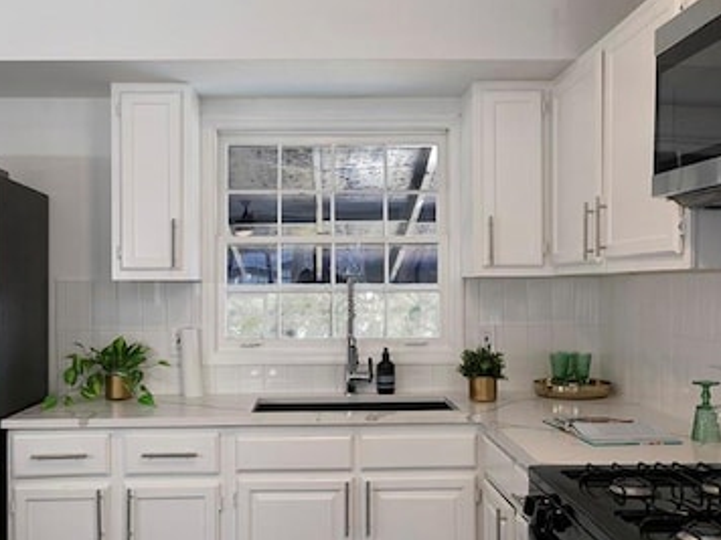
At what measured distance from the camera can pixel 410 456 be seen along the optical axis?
303cm

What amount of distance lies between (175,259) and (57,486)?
92 centimetres

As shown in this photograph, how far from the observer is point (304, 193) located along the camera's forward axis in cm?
375

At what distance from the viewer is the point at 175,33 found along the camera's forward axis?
3007mm

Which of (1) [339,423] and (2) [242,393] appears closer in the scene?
(1) [339,423]

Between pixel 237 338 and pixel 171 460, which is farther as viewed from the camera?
pixel 237 338

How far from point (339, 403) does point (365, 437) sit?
0.44 meters

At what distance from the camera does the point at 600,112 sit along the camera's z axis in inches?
107

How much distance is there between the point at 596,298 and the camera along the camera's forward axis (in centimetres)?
372

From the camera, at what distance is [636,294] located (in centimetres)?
338

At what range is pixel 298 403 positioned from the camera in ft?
11.4

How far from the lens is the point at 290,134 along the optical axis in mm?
3722

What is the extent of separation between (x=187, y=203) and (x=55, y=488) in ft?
3.75

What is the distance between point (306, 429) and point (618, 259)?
121 centimetres

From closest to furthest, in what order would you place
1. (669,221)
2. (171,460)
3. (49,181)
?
(669,221)
(171,460)
(49,181)

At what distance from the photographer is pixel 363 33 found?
9.99 ft

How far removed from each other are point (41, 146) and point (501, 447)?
228 centimetres

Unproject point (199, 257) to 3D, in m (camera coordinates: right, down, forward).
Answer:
(-0.64, -0.05, 3.36)

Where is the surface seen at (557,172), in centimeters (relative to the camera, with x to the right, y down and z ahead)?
(73, -36, 320)

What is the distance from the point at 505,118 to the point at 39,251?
6.33ft

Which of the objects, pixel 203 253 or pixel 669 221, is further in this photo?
pixel 203 253

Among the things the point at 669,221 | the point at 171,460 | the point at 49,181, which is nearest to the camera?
the point at 669,221

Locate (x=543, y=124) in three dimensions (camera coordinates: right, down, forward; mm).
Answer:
(699, -557, 3314)
